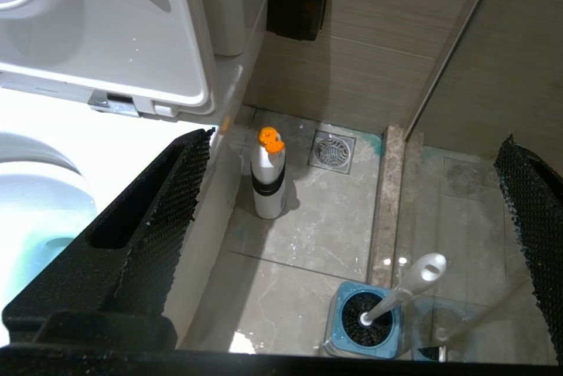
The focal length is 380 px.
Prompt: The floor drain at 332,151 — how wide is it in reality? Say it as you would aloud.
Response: Ten centimetres

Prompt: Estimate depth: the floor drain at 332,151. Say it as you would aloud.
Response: Eighty-nine centimetres

